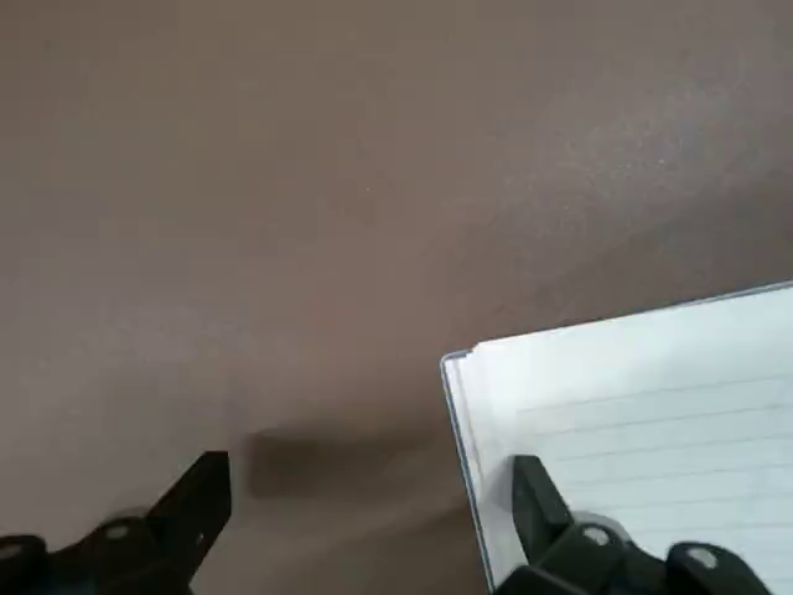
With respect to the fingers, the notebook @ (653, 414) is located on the right.
